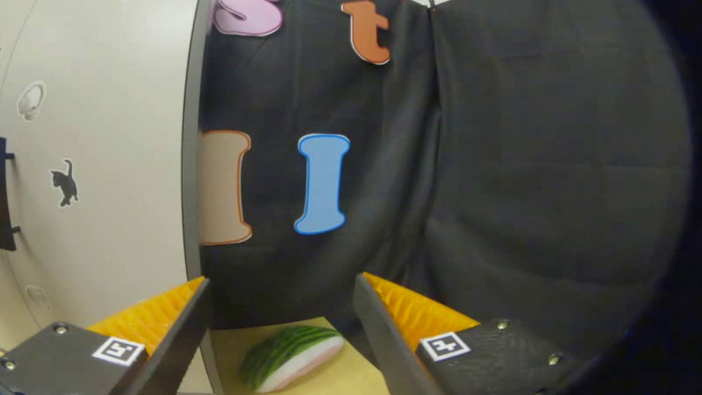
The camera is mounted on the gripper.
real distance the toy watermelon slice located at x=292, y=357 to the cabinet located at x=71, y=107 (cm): 64
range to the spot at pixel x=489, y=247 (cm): 80
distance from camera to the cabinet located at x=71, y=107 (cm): 16
